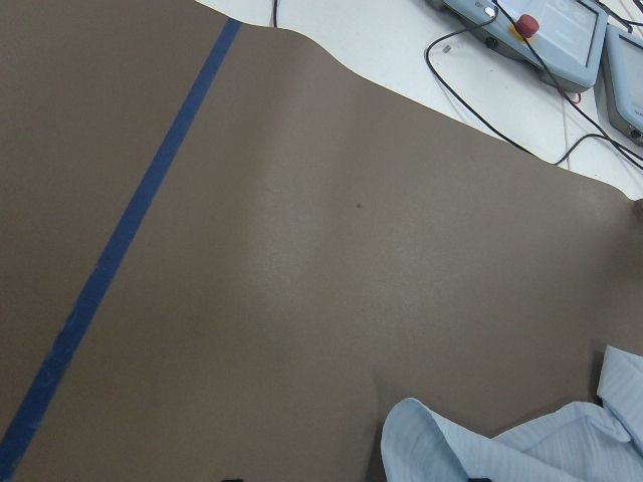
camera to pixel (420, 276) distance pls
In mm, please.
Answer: Depth: 294 millimetres.
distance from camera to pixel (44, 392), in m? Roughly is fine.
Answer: About 0.20 metres from the camera.
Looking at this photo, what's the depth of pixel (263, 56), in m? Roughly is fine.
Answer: Depth: 0.33 metres.
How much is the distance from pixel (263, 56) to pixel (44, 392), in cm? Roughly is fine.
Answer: I'd say 25 centimetres.
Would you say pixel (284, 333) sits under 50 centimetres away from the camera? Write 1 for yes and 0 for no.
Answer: 1
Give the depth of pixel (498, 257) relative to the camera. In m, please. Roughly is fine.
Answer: I'd estimate 0.32 metres.
